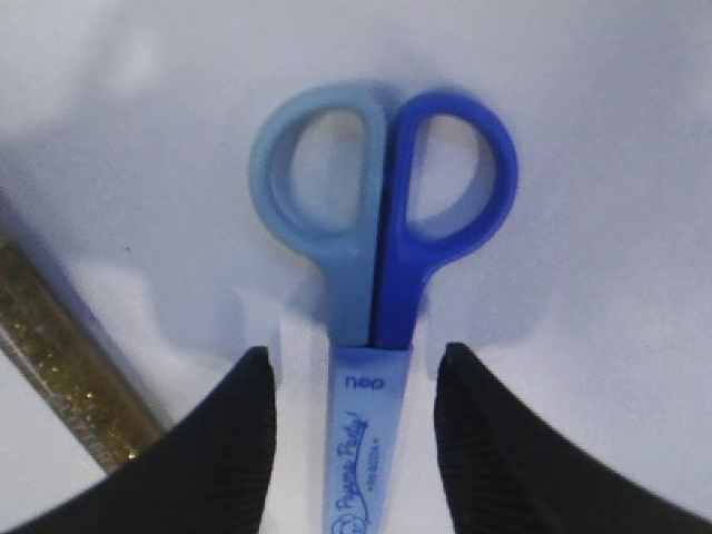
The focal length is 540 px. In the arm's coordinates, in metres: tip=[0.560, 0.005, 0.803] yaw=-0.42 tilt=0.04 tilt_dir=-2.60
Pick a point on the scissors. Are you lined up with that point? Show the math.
Scissors: at (372, 322)
Spot straight below the gripper: (353, 360)
Gap right in the image ≈ 0.004 m
Gap up in the image ≈ 0.011 m
Image right, in the arm's axes = (cos(yaw), sin(yaw)) = (cos(-0.42), sin(-0.42)) = (0.913, -0.408)
Image up, in the arm's axes = (-sin(yaw), cos(yaw)) = (0.408, 0.913)
Move = gap right · image right + gap up · image up = 0.004 · (0.913, -0.408) + 0.011 · (0.408, 0.913) = (0.008, 0.008) m
Target = tip + move = (0.560, 0.005) + (0.008, 0.008) = (0.568, 0.013) m
Distance to move = √(0.008² + 0.008²) = 0.011 m
Lined up (within 0.02 m)? 0.011 < 0.02, so yes
